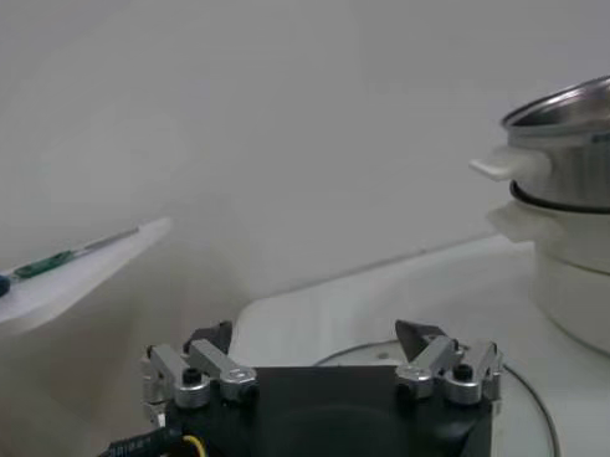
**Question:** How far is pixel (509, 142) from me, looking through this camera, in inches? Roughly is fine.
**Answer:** Roughly 16 inches from the viewpoint.

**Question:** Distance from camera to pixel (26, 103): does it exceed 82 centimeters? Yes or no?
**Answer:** No.

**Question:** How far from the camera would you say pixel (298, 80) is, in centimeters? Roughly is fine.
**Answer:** The depth is 65 centimeters.

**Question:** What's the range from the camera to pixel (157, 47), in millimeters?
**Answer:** It's roughly 630 millimeters from the lens.

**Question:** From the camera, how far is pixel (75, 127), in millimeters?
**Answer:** Its depth is about 663 millimeters.

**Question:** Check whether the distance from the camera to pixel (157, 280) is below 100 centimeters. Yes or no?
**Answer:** Yes.

